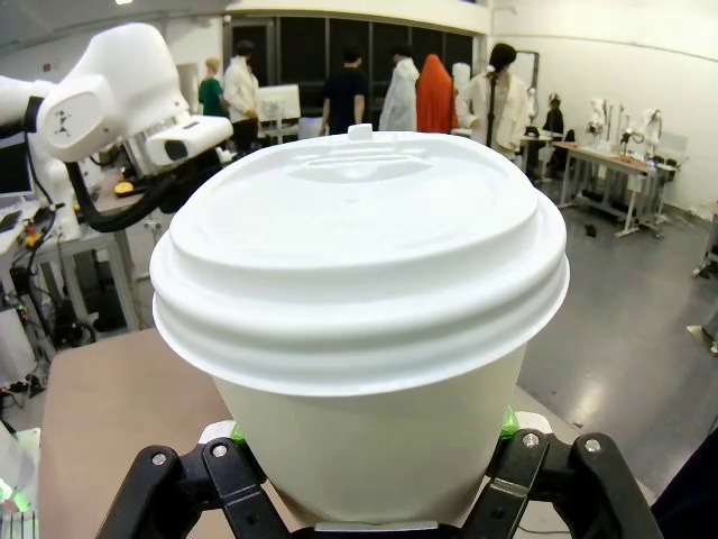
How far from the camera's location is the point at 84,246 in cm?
170.7

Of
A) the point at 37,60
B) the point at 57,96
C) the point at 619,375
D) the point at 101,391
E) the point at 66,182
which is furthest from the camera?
the point at 37,60

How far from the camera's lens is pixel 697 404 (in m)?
1.59

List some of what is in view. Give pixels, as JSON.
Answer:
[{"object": "tall white cup", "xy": [359, 291]}]

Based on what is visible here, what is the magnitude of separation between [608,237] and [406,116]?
2.46 metres

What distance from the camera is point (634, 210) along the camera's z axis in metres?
4.17

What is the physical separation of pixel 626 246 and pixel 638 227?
88.8 cm

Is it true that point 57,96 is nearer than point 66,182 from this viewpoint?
Yes

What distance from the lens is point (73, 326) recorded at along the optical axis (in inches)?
71.15

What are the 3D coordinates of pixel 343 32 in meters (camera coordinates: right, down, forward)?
(-0.237, -3.910, 5.650)

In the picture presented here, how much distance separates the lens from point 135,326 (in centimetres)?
209.6

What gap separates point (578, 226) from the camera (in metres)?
4.08

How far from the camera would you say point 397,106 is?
3422mm

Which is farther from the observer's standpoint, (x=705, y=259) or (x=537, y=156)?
(x=537, y=156)

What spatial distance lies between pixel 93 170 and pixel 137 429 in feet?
8.38

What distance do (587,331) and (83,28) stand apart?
6.73m

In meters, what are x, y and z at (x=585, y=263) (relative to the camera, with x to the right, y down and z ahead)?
(1.984, -0.142, 3.212)

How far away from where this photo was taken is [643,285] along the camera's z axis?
2.81 metres
